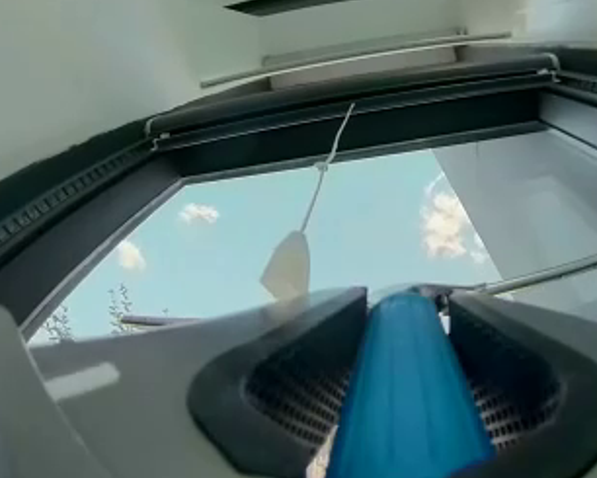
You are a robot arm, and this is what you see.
1. Say the depth of the spot at pixel x=430, y=38.
approximately 82.1 centimeters
2. Could you tell me how far apart the spot at pixel x=289, y=26 and the spot at pixel x=180, y=160 really are?
approximately 78.5 centimeters
3. At what distance from the camera does the spot at pixel x=449, y=34 appear?
approximately 79.6 centimeters
4. What is the distance between the camera and the spot at pixel x=541, y=98?
approximately 30.8 centimeters
5. how far away is the spot at pixel x=449, y=34 from the spot at pixel x=537, y=182
approximately 87.0 centimeters
6. Identify whichever of the spot at pixel x=289, y=26 and the spot at pixel x=404, y=118 lies farther from the camera.
the spot at pixel x=289, y=26
7. distance from camera to the spot at pixel x=537, y=182?
approximately 29.6 centimeters
8. From the camera, how far is the spot at pixel x=180, y=160?
approximately 51.7 centimeters
